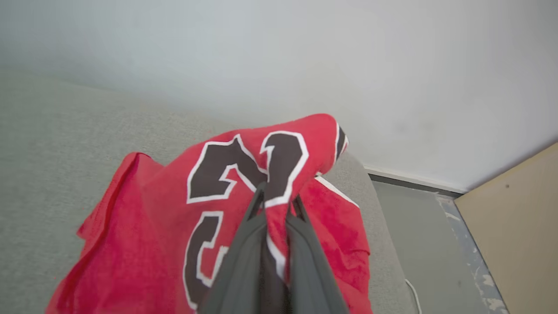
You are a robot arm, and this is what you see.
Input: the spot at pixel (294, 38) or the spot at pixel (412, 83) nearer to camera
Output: It looks like the spot at pixel (294, 38) is nearer.
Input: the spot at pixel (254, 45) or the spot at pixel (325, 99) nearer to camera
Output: It looks like the spot at pixel (254, 45) is nearer.
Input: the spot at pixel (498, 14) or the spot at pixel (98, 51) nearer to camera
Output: It looks like the spot at pixel (498, 14) is nearer.
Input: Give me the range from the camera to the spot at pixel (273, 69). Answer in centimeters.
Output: That's 49.8 cm.
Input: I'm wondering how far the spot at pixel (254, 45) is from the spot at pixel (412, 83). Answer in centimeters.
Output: Somewhere around 39.2 cm.
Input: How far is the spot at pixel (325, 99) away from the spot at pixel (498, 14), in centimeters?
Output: Straight line: 37.7 cm.
